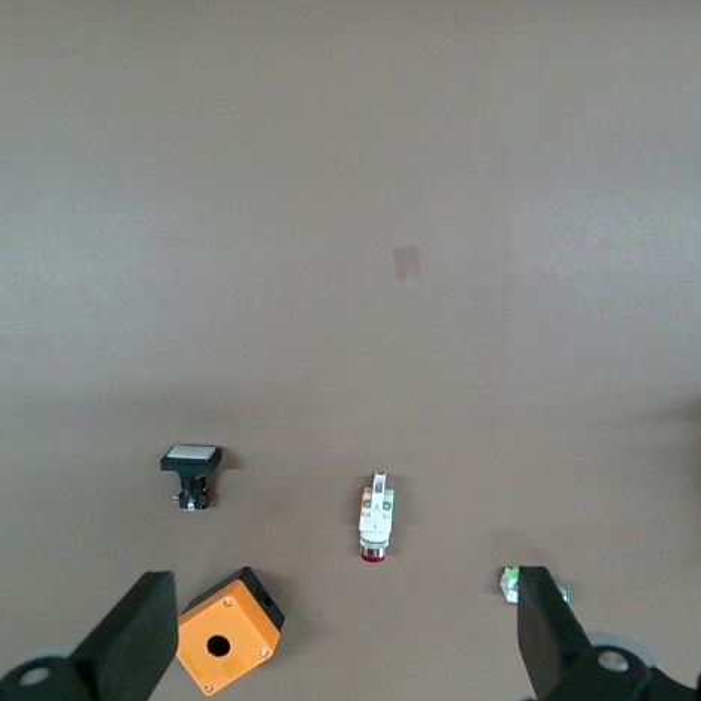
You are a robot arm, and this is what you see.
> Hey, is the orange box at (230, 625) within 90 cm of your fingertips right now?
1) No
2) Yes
2
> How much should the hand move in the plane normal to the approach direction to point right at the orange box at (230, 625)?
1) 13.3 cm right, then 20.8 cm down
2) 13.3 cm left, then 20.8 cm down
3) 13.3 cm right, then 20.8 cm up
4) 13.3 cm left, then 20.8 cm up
2
